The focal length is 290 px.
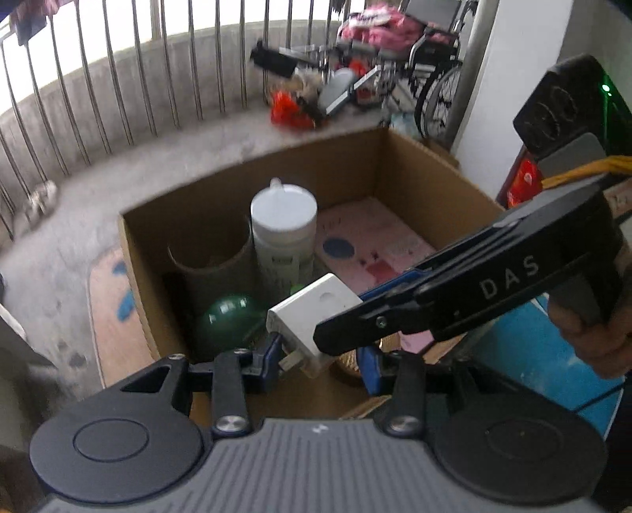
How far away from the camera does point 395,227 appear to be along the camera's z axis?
378mm

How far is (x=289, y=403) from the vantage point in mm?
238

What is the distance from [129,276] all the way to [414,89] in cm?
145.4

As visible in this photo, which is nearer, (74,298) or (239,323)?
(239,323)

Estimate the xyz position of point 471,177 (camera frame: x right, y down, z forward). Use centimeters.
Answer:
(73.6, -45.1, 125.9)

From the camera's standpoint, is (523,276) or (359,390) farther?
(359,390)

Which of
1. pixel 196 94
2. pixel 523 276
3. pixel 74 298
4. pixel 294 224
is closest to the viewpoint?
pixel 523 276

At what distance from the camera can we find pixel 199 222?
0.263 meters

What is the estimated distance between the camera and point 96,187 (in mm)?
1160

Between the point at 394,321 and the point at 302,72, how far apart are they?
69.40 inches

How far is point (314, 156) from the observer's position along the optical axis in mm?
307

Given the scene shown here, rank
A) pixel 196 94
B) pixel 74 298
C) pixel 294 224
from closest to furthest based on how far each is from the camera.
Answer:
pixel 294 224 → pixel 74 298 → pixel 196 94

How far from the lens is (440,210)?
0.337 meters

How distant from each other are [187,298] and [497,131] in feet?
4.377

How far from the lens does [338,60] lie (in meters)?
1.363

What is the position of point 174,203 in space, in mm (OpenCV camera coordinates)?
(-133, -59, 239)

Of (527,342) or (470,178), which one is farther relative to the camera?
(470,178)

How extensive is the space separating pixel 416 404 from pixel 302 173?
28.9 cm

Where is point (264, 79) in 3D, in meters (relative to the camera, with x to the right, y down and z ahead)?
(-0.378, -1.253, 1.629)

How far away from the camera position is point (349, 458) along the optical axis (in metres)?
0.048

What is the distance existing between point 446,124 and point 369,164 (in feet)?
4.404

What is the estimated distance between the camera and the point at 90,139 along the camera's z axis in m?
1.202

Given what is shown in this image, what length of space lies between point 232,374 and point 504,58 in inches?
55.29
